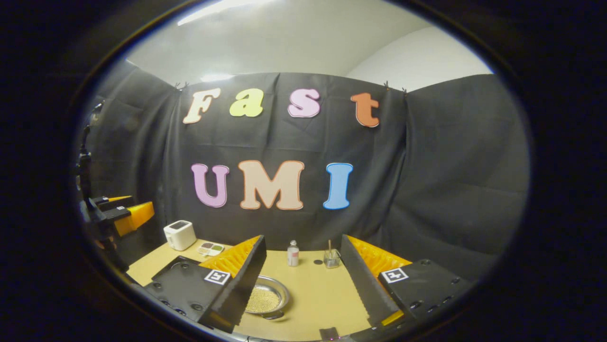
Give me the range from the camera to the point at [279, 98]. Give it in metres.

about 0.828 metres

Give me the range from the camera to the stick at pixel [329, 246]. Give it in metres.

about 0.772 metres

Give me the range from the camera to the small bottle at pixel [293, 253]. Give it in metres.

about 0.693 metres

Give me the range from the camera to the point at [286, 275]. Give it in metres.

about 0.618 metres

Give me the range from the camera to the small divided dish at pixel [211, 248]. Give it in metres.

about 0.738 metres

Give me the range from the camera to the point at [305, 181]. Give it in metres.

about 0.850 metres

